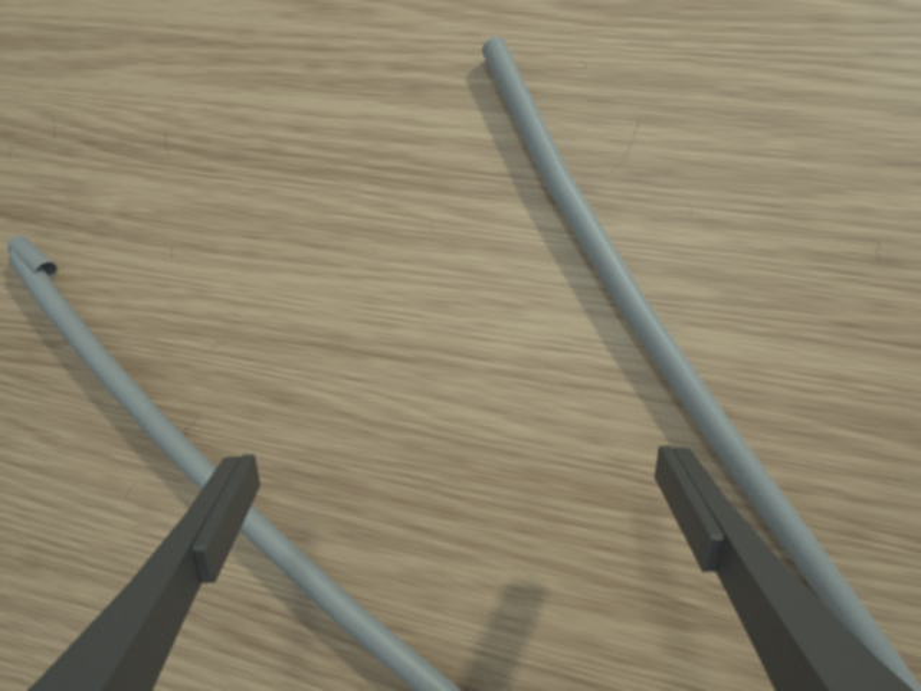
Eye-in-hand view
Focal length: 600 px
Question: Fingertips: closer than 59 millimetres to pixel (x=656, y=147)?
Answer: No.

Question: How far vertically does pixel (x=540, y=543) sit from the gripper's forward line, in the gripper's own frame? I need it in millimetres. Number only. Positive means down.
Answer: 35

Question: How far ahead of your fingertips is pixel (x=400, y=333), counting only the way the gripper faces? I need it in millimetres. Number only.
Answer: 51

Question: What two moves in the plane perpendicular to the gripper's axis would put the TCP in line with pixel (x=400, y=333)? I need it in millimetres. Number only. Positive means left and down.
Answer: 15, -6

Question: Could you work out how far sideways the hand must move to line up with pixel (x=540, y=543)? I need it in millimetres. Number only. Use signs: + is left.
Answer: -20

